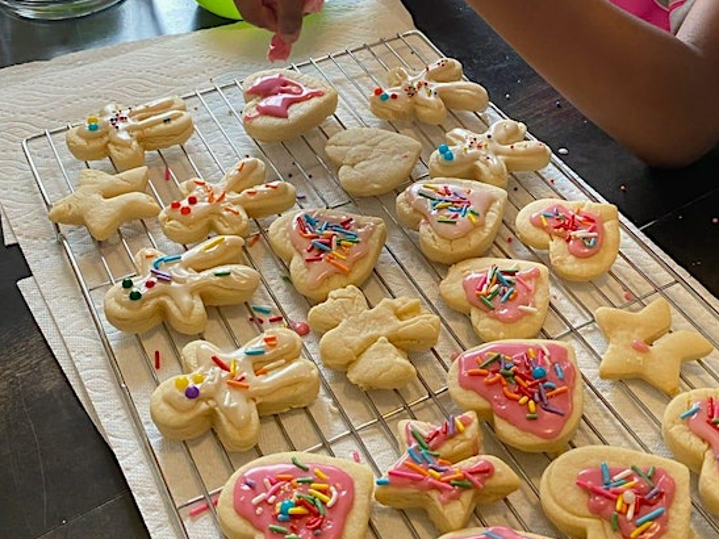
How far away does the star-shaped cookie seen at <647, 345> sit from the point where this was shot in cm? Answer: I'd say 65.3 centimeters.
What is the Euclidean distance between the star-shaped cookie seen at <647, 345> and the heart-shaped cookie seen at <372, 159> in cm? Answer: Looks like 18.3 centimeters.
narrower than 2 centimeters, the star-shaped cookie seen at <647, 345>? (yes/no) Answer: No
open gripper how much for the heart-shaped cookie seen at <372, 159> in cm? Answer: Something like 4.8 centimeters.
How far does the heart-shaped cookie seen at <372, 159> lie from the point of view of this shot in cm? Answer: Close to 74.2 centimeters.
